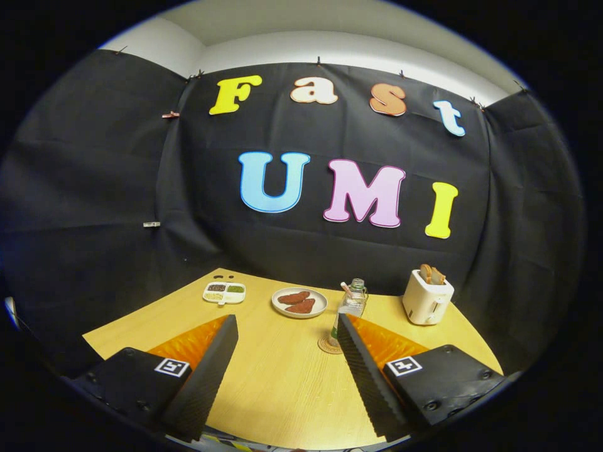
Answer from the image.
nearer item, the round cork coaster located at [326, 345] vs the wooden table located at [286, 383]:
The wooden table
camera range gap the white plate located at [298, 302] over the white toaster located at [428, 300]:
15cm
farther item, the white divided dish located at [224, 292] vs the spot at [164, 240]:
The spot at [164, 240]
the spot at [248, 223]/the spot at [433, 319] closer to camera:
The spot at [433, 319]
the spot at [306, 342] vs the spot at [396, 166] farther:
The spot at [396, 166]
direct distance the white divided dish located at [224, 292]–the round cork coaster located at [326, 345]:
42cm
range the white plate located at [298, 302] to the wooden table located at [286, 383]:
39cm
